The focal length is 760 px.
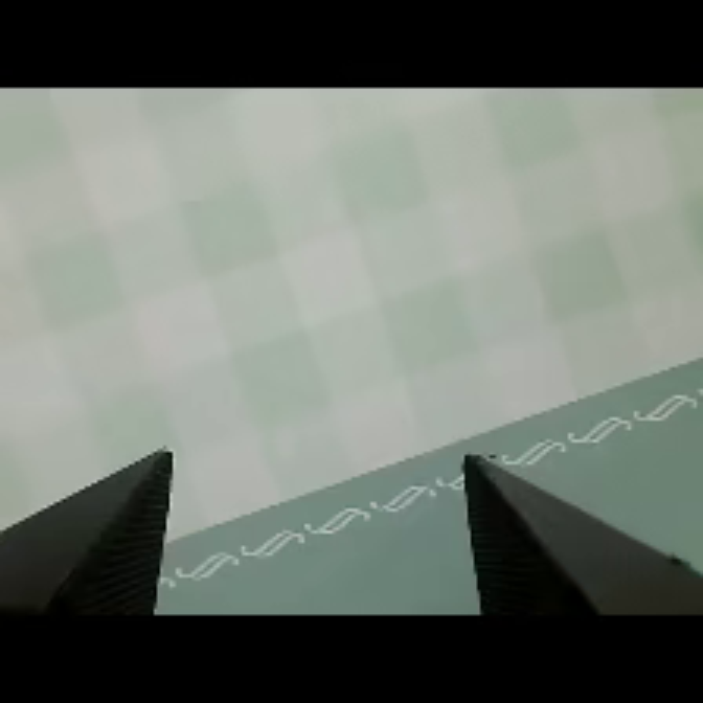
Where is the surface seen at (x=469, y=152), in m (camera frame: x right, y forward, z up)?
(0.069, 0.366, 0.103)

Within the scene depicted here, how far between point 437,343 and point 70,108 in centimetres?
21.0

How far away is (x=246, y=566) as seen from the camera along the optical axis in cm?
37.9

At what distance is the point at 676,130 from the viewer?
1.205 feet

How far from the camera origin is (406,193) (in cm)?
36.7

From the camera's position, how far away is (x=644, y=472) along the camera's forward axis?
1.252ft

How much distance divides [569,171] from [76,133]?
23.8 centimetres

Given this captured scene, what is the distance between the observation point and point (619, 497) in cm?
38.2

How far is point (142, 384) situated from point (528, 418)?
193 millimetres

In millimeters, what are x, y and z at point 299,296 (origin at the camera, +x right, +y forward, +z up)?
(-14, 370, 33)

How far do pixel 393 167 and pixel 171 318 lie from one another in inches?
5.15

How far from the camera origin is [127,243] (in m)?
0.365

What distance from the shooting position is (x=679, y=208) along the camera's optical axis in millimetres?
371

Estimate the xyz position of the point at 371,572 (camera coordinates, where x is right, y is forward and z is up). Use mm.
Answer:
(22, 381, -106)

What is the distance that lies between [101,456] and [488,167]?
237 mm

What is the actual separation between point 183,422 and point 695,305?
0.261 meters

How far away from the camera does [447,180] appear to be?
0.367 m

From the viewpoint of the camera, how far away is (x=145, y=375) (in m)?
0.371
